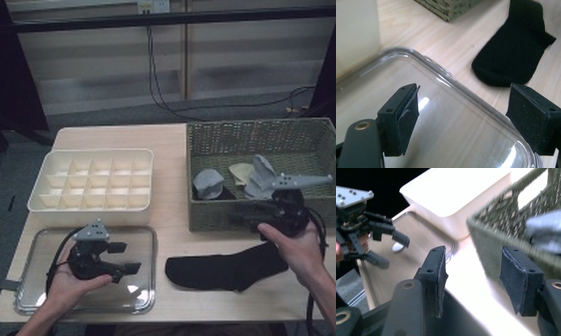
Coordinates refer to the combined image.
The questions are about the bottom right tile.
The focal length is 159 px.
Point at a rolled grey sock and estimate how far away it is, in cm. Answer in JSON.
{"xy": [560, 230], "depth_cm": 21.4}
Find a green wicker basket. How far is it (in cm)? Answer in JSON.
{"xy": [494, 234], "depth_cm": 15.9}
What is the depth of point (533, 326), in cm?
19.5
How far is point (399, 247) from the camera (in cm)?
40.2
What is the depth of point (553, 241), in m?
0.23
